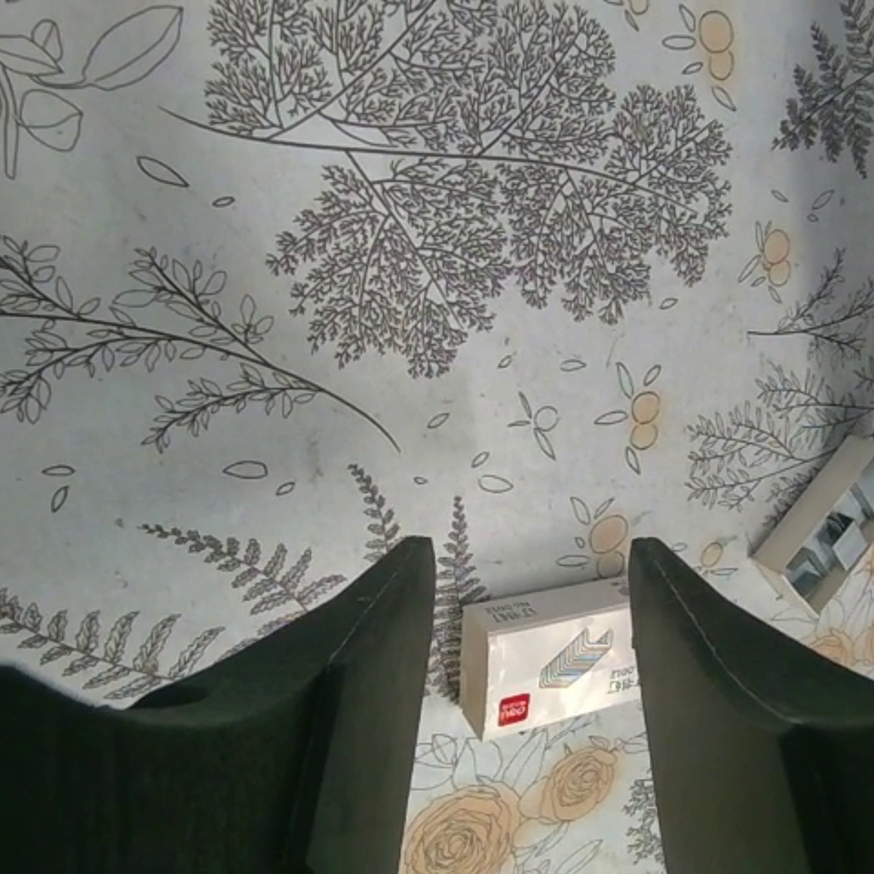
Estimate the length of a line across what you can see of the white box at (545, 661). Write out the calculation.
Physical size ≈ 3.4 cm
Edge pixels: (533, 594), (556, 720)
Size in pixels = √((556 - 533)² + (720 - 594)²) = 128 px
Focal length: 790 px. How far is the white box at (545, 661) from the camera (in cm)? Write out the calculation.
Distance = focal length × physical size / size in pixels = 790 × 3.4 / 128 = 21.0 cm
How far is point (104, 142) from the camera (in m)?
0.135
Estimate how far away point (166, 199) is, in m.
0.143
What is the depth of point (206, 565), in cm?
16.4
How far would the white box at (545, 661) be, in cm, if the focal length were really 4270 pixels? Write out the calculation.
Distance = focal length × physical size / size in pixels = 4270 × 3.4 / 128 = 113.4 cm
